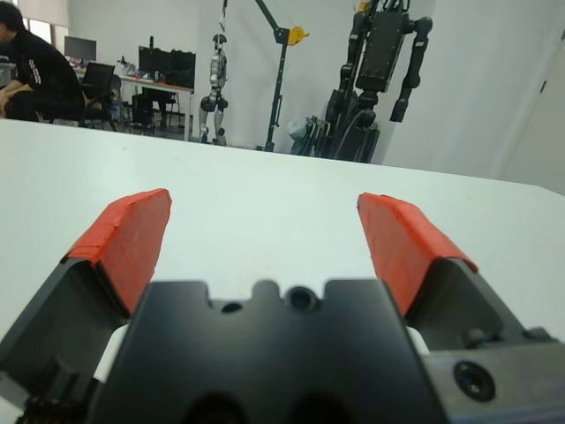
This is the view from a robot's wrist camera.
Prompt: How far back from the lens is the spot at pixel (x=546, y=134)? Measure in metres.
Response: ~2.32 metres

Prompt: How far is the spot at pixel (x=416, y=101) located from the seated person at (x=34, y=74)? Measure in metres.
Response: ~3.11 metres

